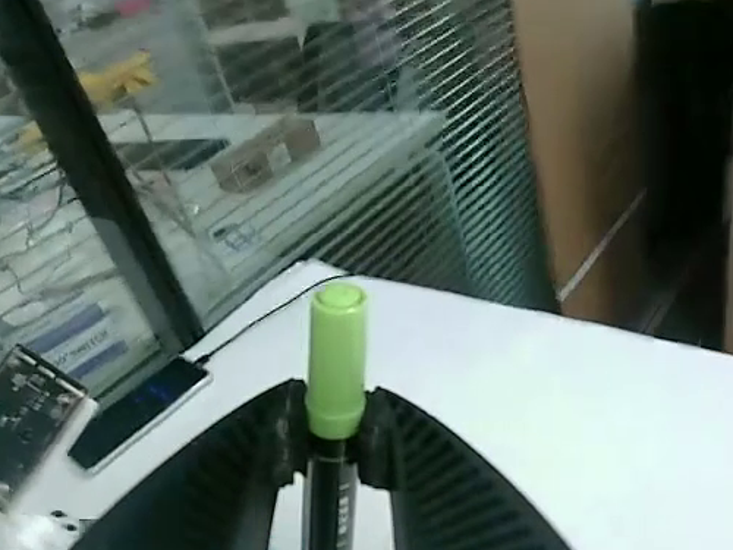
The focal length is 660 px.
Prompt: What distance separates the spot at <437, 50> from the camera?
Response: around 43.6 inches

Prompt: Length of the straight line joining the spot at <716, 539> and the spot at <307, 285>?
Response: around 22.5 inches

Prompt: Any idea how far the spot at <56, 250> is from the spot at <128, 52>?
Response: around 9.7 inches

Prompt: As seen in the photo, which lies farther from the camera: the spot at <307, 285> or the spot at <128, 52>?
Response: the spot at <307, 285>

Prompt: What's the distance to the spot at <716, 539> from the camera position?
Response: around 17.5 inches

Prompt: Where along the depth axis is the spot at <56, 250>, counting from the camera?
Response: around 29.9 inches

